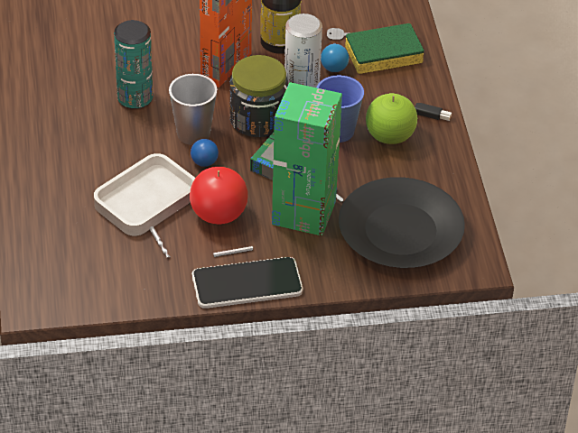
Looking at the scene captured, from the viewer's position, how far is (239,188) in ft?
9.024

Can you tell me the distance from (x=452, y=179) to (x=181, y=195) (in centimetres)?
39.1

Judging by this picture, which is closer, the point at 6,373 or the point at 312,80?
the point at 6,373

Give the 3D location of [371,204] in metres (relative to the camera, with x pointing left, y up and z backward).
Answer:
(-0.117, 0.017, -2.812)

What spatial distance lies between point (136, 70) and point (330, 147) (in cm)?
37.0

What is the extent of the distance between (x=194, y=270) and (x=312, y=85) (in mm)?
390

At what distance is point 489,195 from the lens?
161.53 inches

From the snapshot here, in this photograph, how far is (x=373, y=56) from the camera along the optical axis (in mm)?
3006

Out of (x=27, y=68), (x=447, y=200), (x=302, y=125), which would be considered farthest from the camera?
(x=27, y=68)

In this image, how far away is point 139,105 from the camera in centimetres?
294.2

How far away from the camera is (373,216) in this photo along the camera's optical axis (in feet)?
9.193

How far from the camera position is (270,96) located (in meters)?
2.859

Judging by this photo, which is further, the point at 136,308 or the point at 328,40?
the point at 328,40

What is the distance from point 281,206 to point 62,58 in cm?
48.4

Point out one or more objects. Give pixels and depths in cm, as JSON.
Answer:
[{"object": "jar", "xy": [256, 95], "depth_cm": 285.1}, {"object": "plug", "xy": [432, 112], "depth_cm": 294.3}]

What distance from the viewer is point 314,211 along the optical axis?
2.747 metres

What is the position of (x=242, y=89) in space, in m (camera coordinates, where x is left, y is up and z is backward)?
(0.067, 0.182, -2.854)

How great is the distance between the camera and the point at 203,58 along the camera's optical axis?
296.3 centimetres
